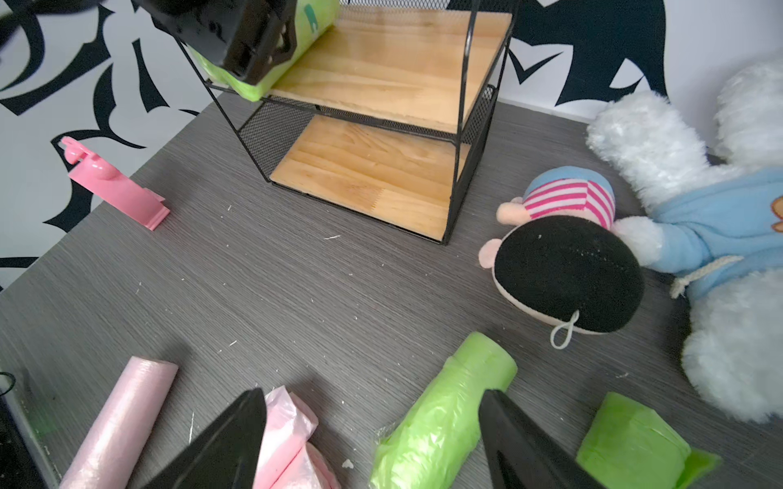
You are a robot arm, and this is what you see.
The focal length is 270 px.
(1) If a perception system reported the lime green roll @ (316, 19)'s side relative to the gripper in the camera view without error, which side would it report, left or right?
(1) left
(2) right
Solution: (1)
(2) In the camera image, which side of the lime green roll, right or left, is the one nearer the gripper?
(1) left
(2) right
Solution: (2)
